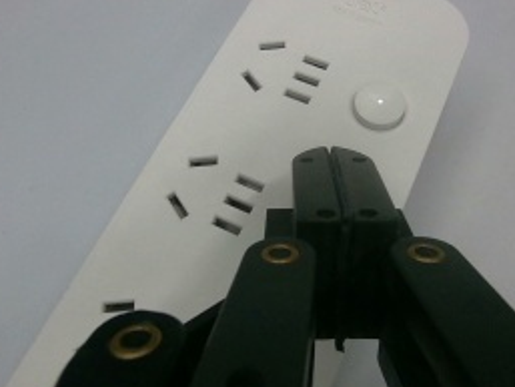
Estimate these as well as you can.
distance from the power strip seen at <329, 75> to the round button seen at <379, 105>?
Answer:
19 mm
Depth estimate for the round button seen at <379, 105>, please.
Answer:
126 mm
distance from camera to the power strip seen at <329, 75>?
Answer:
132 mm
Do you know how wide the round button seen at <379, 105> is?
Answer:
15 mm
